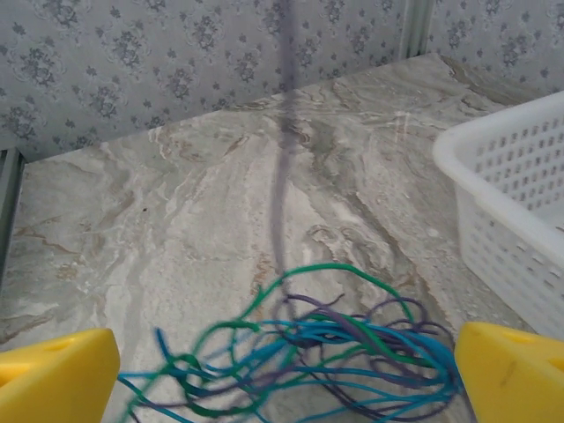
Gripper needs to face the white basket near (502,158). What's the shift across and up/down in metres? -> right: 0.162 m / up: 0.000 m
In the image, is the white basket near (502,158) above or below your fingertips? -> above
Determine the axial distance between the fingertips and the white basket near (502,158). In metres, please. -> 0.175 m
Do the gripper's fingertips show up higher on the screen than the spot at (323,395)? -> yes
